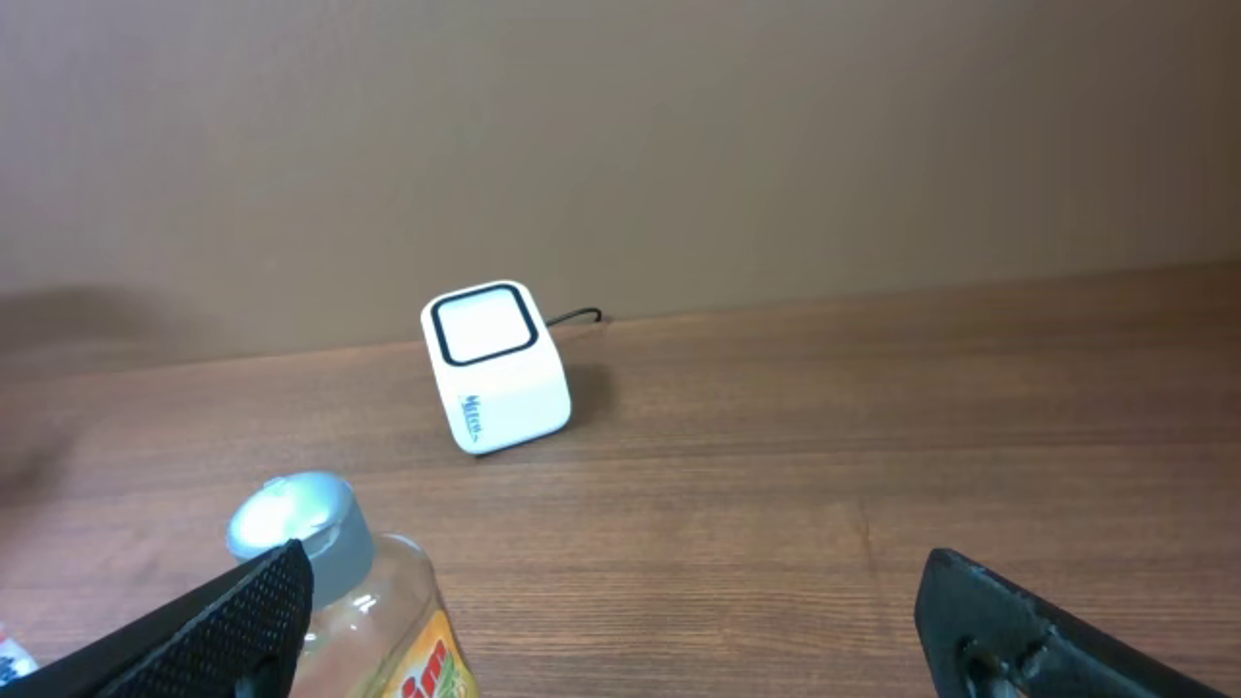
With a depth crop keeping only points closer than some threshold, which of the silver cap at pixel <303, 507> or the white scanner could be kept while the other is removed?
the silver cap
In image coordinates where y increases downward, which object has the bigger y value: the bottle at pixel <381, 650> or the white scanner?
the bottle
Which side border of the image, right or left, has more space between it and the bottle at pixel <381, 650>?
right
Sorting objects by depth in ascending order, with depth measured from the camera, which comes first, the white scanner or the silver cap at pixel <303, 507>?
the silver cap
